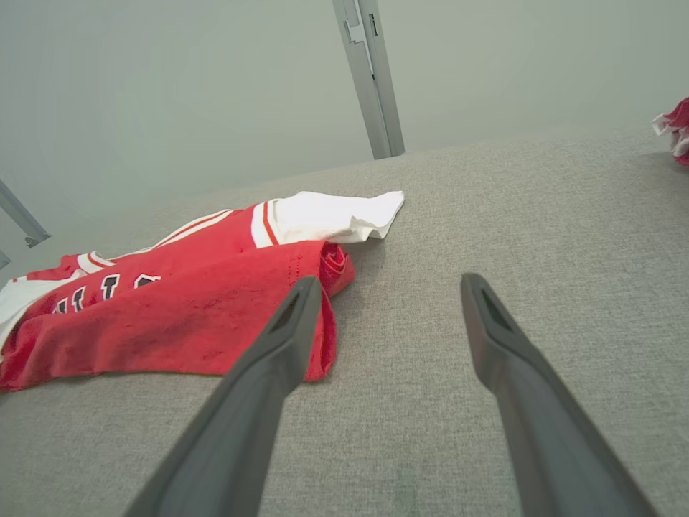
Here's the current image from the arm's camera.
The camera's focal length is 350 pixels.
What is the true 3D distance from the garment located at <191, 301> to the spot at pixel <418, 426>? Measure in millimeters.
Answer:
About 149 mm.
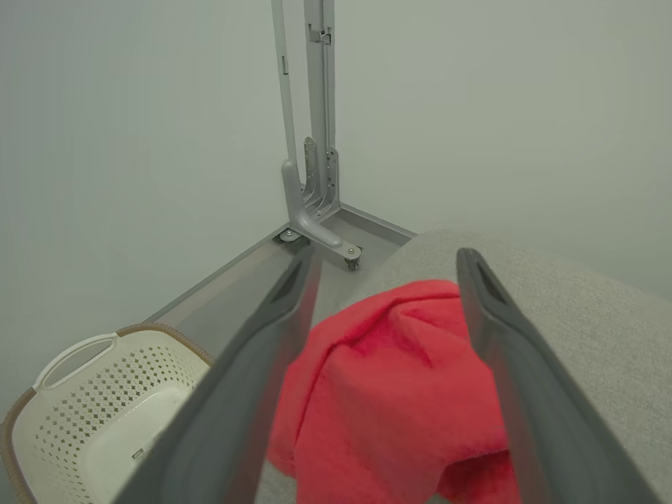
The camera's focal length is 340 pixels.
What is the true 3D distance from the spot at pixel <576, 229> to the garment located at <391, 392>? Measure in millimeters.
Answer:
About 642 mm.
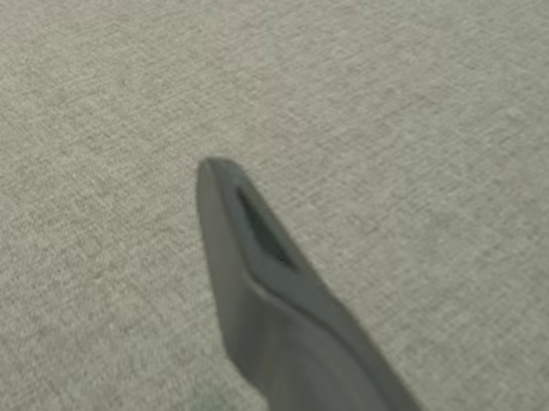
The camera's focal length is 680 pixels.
What is the true 3D distance from the spot at pixel <287, 350> to the spot at pixel <410, 43>? Measure in millimeters.
Answer:
About 185 mm.
